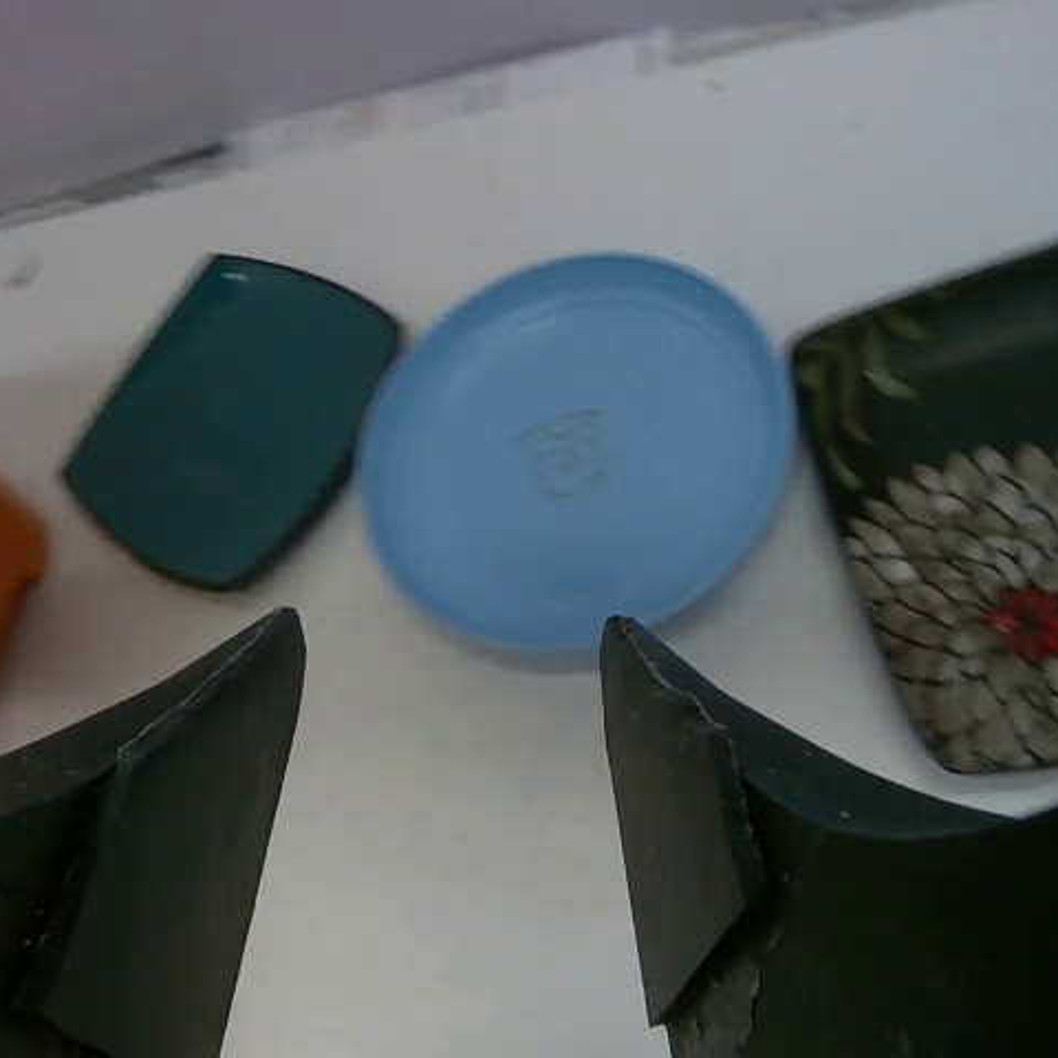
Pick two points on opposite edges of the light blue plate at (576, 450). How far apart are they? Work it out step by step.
Physical size ≈ 19.8 cm
Opposite edges: (370, 534), (782, 369)
Size in pixels = √((782 - 370)² + (534 - 369)²) = 444 px
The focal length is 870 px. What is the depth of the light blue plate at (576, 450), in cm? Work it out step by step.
Distance = focal length × physical size / size in pixels = 870 × 19.8 / 444 = 38.8 cm
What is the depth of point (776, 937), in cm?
6.6
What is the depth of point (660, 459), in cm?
38.6
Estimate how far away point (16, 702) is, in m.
0.480
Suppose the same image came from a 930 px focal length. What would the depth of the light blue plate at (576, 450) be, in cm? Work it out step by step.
Distance = focal length × physical size / size in pixels = 930 × 19.8 / 444 = 41.5 cm
